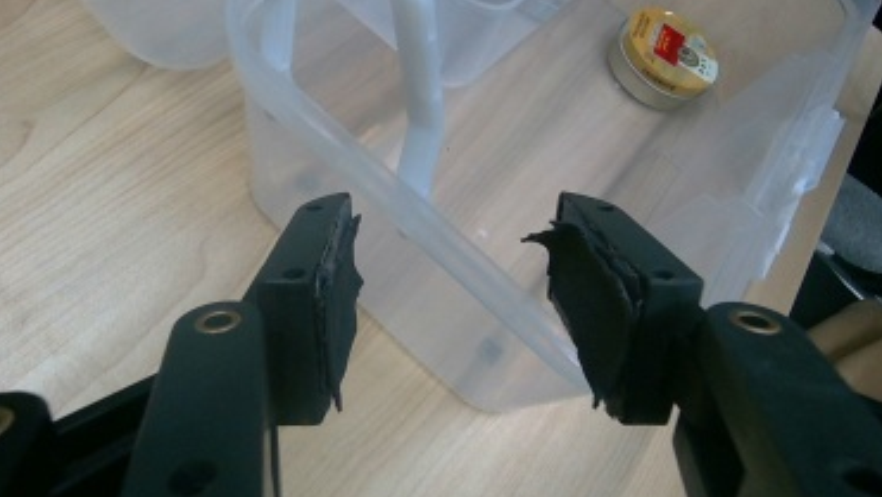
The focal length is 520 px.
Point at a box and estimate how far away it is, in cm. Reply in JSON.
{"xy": [707, 167], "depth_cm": 30.6}
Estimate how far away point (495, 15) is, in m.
0.118
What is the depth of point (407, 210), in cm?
14.9
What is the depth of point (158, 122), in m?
0.249
